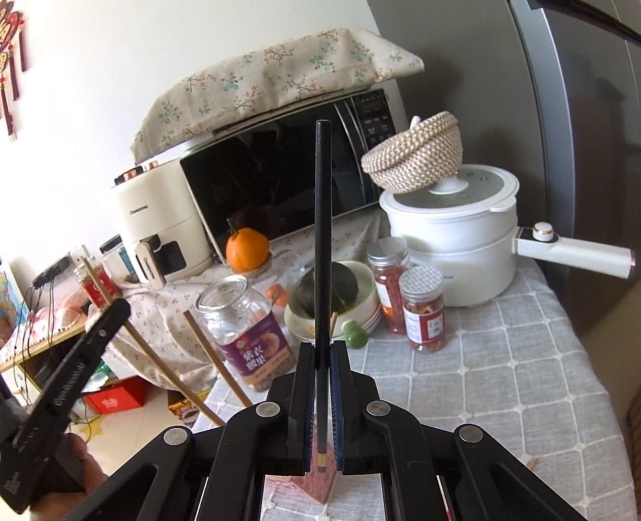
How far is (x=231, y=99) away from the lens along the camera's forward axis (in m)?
0.477

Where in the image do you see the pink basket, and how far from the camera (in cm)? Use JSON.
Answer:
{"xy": [320, 486], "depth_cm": 25.7}

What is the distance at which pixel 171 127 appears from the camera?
458 millimetres

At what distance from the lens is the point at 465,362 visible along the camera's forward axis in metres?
0.367

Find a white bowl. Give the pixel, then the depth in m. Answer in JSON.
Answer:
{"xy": [369, 304], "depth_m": 0.453}

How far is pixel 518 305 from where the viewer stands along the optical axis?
40.7 centimetres

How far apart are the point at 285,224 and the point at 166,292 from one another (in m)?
0.352

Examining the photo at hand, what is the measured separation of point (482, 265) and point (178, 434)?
1.442ft

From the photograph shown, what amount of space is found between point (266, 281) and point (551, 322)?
20.49 inches

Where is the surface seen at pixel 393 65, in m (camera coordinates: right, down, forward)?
(0.143, -0.407, 0.473)

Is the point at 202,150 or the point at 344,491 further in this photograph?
the point at 202,150

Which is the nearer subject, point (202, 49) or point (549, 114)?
point (549, 114)

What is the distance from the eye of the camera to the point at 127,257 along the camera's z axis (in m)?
0.715

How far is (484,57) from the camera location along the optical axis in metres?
0.405

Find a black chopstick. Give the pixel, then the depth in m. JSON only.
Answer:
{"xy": [322, 224], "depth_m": 0.106}

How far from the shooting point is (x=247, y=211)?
1.986 feet

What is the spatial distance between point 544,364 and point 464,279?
7.19 inches

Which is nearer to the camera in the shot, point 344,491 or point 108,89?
point 344,491

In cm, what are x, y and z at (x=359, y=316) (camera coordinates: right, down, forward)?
(5.8, 7.1, 44.2)

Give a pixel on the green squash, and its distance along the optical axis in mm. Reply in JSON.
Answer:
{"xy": [344, 288], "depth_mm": 464}

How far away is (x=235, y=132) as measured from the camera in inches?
20.62
